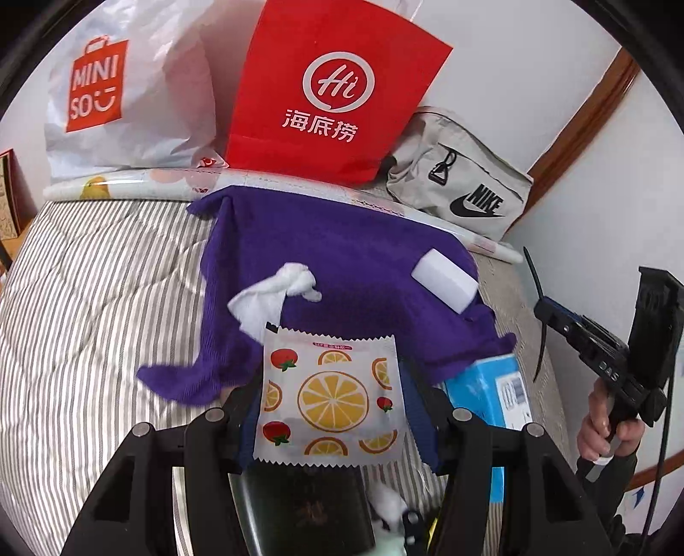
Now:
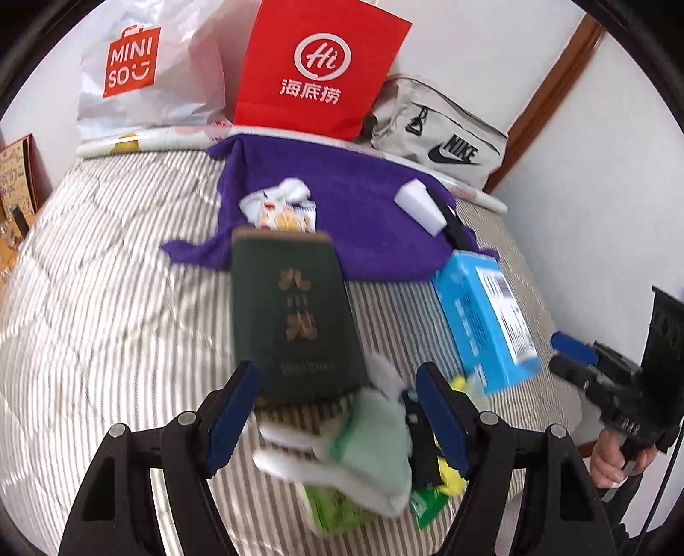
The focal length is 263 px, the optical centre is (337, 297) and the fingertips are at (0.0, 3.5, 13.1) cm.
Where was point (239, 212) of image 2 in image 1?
[229, 315]
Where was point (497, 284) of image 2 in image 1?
[513, 391]
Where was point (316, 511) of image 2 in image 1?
out of view
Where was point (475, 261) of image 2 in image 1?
[495, 369]
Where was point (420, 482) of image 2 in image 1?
out of view
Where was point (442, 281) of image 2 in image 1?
[457, 387]
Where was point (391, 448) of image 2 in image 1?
out of view
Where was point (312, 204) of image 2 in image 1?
[317, 294]
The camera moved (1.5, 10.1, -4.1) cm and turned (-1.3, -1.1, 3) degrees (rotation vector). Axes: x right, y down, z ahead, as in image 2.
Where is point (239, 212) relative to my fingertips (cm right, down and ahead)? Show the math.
Match in image 1: (229, 315)
Lens distortion: too large to triangulate
Depth ≈ 23.1 cm
Right of the camera ≈ -9.4 cm
Down from the camera ≈ -8.1 cm
Offset = (right, down, depth) - fingertips = (-9.4, -8.1, 23.1) - (0.0, 3.5, 13.1) = (-9.4, -11.6, 10.0) cm
If I closed now, would that point be between the fingertips? no
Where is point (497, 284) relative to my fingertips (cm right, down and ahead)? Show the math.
Match in image 1: (513, 391)
Lens distortion: too large to triangulate
Depth ≈ 26.6 cm
Right of the camera ≈ 18.6 cm
Down from the camera ≈ -1.5 cm
Offset = (right, down, depth) - fingertips = (18.6, -1.5, 26.6) - (0.0, 3.5, 13.1) = (18.6, -5.0, 13.5) cm
If I closed now, would that point be between the fingertips? no
